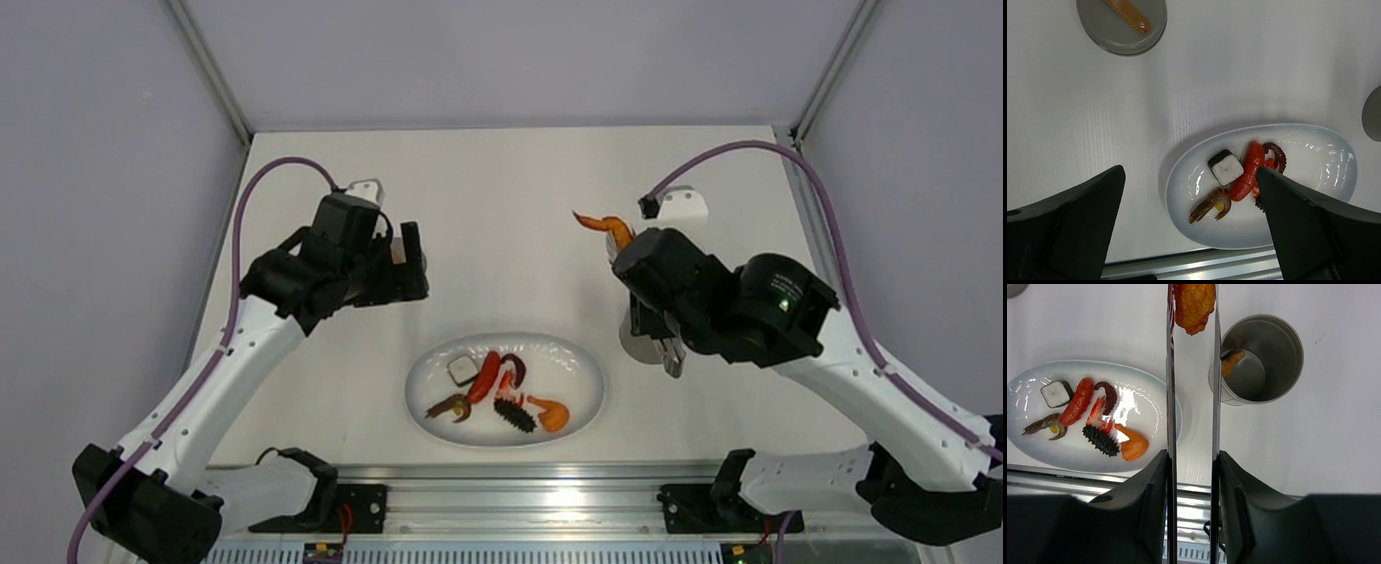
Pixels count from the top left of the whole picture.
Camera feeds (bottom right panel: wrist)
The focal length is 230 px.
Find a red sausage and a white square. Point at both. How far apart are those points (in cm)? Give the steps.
Red sausage: at (1078, 400), depth ≈ 39.5 cm
White square: at (1056, 393), depth ≈ 39.3 cm
Difference in the image plane ≈ 3.9 cm
Depth difference = 39.5 - 39.3 = 0.2 cm
Distance = √(difference in the image plane² + depth difference²) = √(3.9² + 0.2²) = 3.9 cm
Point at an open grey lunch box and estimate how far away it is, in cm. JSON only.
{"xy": [1258, 360], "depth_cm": 42.0}
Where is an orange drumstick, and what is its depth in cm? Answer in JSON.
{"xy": [1132, 443], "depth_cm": 40.3}
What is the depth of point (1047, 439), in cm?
41.6
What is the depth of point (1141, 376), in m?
0.400
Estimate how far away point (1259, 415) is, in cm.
42.9
